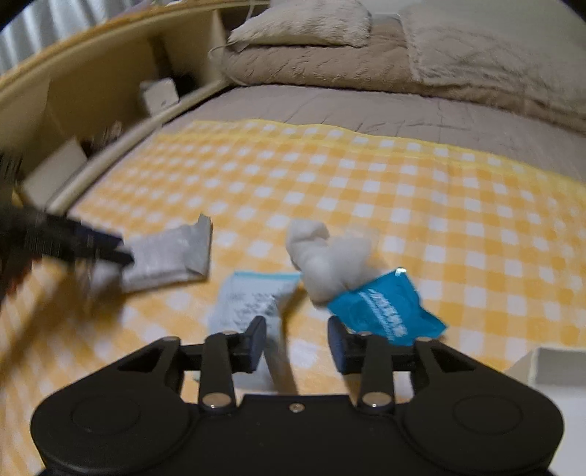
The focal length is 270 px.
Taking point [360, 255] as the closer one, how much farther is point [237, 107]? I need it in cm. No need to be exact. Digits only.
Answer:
35
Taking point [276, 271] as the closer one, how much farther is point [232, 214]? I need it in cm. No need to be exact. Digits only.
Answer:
6
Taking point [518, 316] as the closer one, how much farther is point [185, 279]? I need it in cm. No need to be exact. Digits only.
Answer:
8
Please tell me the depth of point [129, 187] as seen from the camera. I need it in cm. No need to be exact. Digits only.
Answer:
37
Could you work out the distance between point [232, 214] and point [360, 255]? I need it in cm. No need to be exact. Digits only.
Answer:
16
